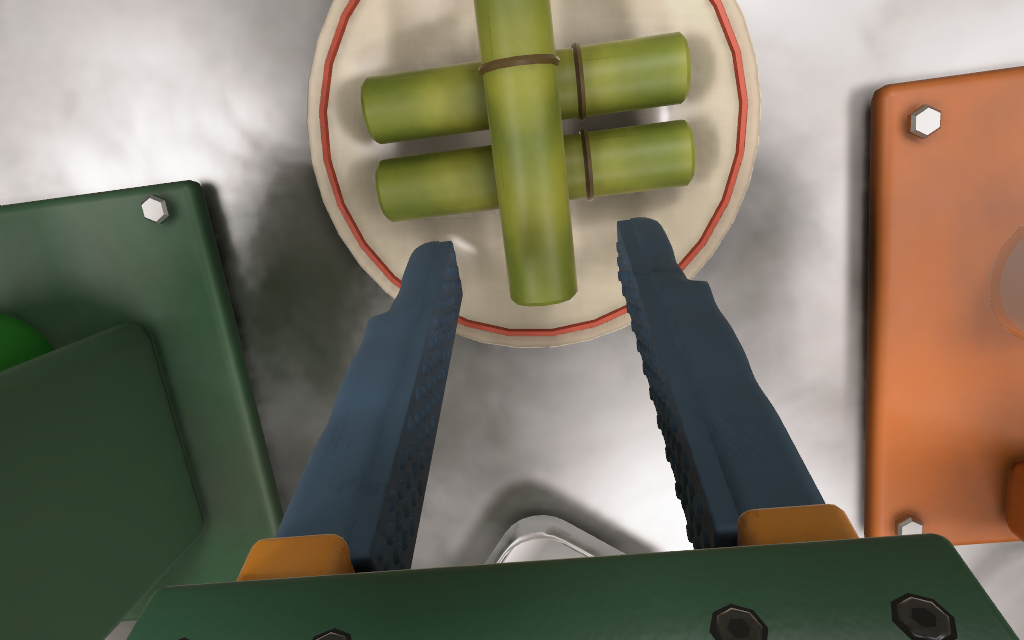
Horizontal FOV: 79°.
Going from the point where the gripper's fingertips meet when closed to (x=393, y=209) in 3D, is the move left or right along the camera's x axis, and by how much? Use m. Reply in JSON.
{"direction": "left", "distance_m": 0.051}

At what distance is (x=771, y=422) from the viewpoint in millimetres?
89

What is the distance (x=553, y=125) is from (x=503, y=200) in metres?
0.03

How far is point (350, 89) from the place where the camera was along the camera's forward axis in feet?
0.78

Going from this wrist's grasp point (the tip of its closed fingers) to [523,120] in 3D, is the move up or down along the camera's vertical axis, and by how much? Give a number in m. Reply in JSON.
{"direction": "up", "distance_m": 0.046}

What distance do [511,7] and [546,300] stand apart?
3.56 inches

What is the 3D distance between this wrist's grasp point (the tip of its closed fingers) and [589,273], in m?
0.09

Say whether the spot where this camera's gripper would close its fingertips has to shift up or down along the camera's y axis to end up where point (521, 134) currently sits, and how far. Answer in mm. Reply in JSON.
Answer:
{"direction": "up", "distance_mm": 42}

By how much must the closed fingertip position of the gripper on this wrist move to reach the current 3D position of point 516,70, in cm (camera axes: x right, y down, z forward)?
(-0.5, -6.0, 2.2)

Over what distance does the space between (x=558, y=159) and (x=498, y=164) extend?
20 millimetres

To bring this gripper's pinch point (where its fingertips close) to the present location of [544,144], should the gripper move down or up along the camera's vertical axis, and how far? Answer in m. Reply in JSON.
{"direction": "up", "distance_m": 0.039}

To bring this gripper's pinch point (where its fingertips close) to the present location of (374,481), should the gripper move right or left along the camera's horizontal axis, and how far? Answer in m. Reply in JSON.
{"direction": "left", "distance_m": 0.027}

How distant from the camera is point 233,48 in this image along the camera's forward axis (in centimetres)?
24.9

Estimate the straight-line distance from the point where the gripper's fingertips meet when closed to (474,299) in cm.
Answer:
9.2

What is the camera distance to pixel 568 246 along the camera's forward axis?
20.8 centimetres

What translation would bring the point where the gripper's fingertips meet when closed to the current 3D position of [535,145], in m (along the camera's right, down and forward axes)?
(0.001, -0.038, 0.028)

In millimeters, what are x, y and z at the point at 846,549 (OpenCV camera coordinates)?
(32, 22, 59)

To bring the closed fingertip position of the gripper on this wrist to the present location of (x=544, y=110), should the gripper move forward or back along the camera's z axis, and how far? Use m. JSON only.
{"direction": "forward", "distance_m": 0.027}

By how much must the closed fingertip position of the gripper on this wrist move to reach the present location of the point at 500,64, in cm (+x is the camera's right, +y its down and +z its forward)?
(-1.0, -6.1, 2.2)

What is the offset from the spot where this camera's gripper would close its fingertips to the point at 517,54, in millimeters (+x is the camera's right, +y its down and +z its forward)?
(-5, -64, 21)
